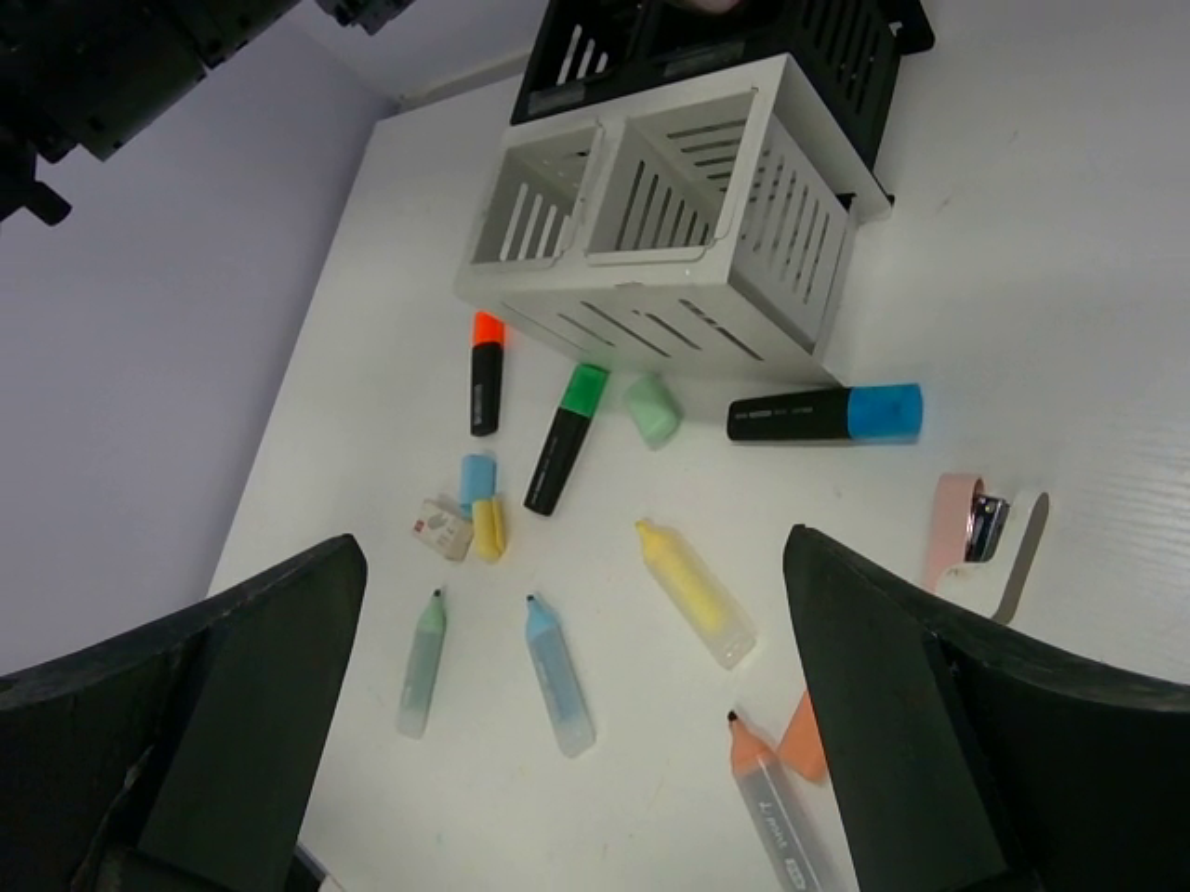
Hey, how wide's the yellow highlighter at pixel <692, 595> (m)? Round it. About 0.03 m, judging by the image.
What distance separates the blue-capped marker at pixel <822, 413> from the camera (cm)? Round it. Estimated at 38 cm.
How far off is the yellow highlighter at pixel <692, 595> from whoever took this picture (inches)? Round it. About 16 in from the camera.
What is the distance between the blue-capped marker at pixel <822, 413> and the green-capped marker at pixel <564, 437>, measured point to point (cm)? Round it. About 18 cm apart.
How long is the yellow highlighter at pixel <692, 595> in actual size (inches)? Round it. Around 4 in, longest side.
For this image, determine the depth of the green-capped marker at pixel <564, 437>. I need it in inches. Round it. Roughly 19 in from the viewpoint.
